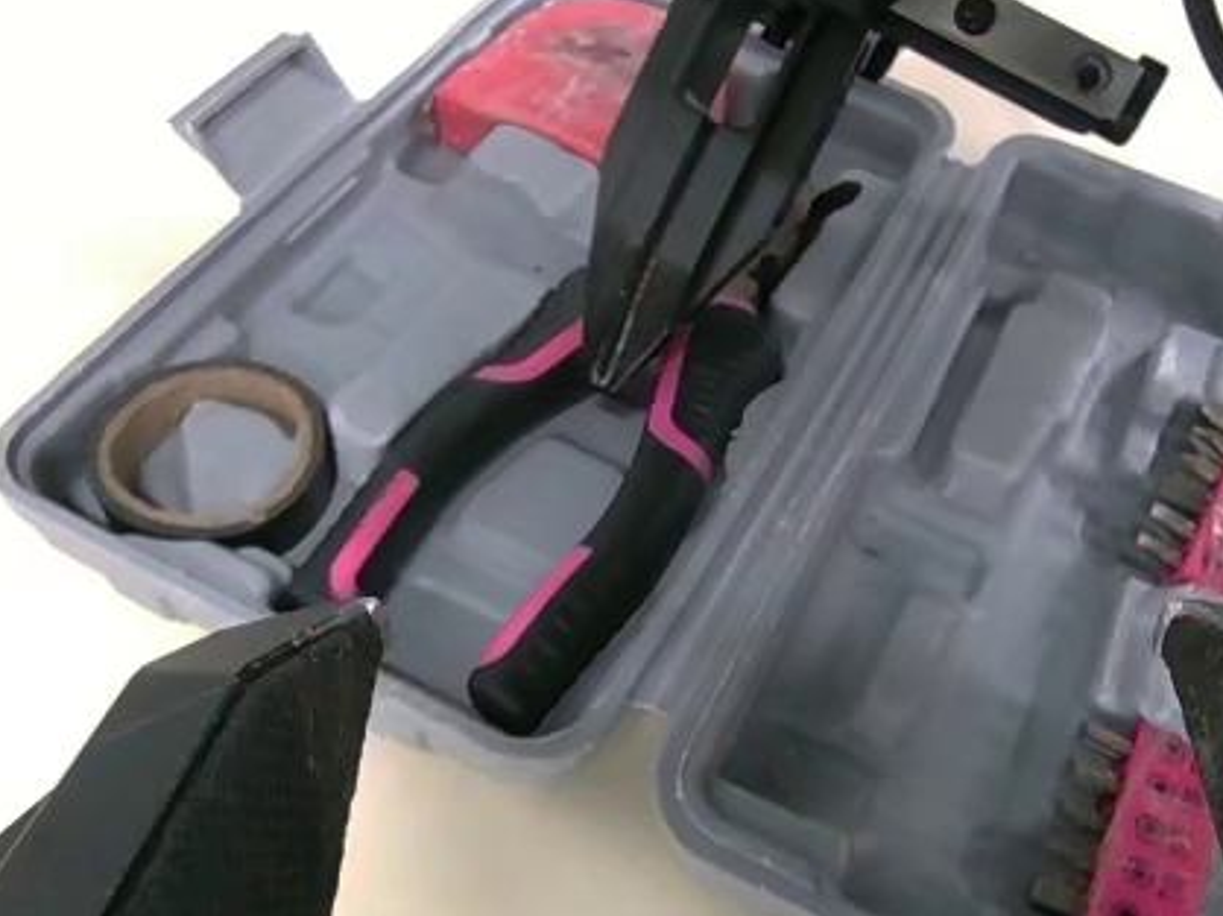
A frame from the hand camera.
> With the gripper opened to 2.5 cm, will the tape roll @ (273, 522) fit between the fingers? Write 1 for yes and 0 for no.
0
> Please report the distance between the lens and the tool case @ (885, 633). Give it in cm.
21.1 cm
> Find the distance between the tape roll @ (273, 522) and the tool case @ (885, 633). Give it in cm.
11.3 cm
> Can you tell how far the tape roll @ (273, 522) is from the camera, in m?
0.207 m
